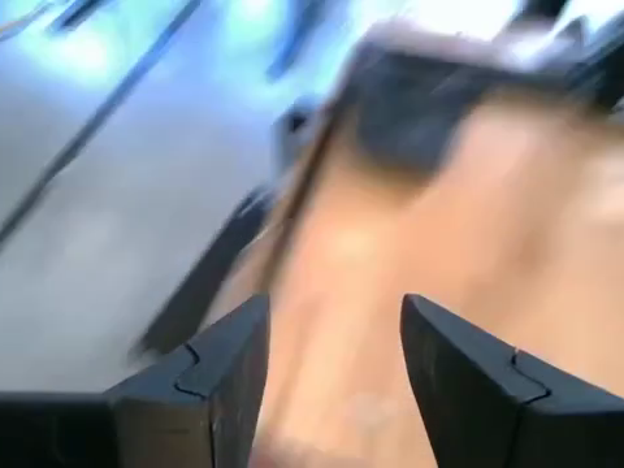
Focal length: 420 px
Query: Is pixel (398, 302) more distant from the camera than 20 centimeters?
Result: yes
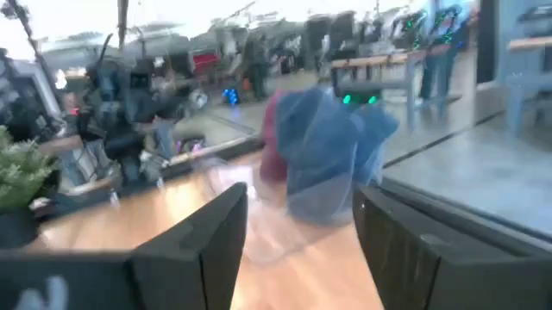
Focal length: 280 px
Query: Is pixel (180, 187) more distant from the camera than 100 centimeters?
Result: no
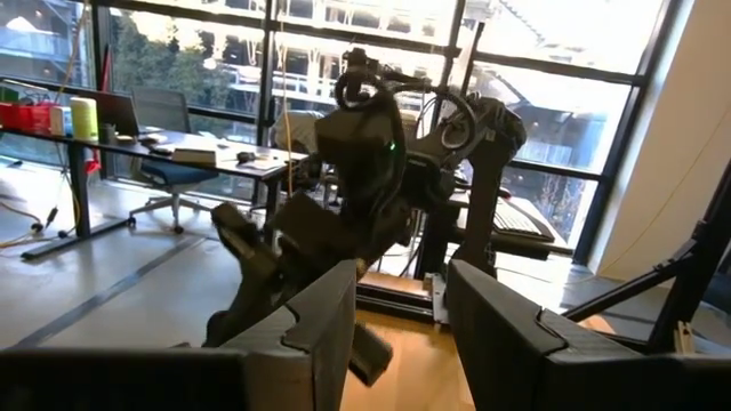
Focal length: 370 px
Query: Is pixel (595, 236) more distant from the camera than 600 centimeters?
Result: no
